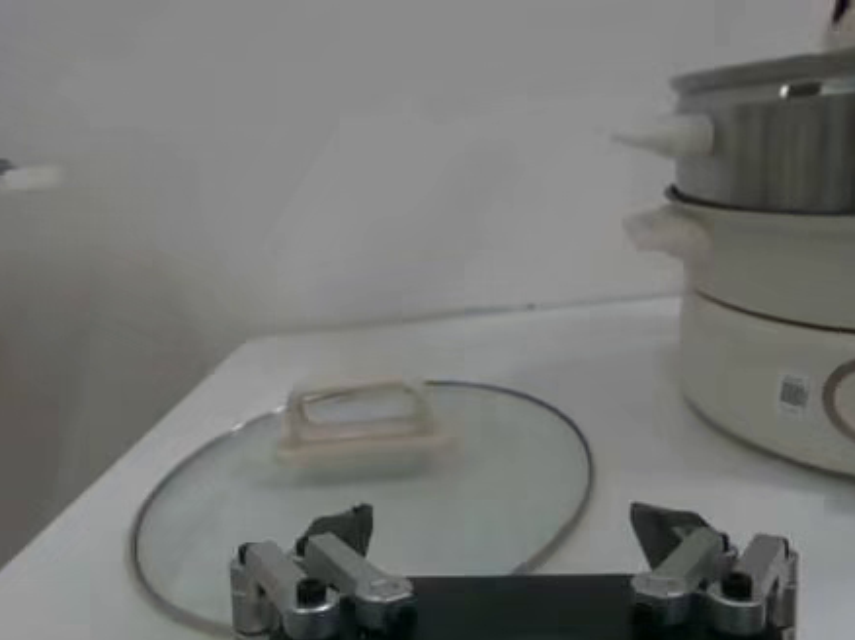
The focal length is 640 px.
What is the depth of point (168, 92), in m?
0.667
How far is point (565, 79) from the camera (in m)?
0.650
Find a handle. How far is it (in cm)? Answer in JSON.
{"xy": [680, 137], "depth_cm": 36.6}
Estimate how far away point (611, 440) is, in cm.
43.2
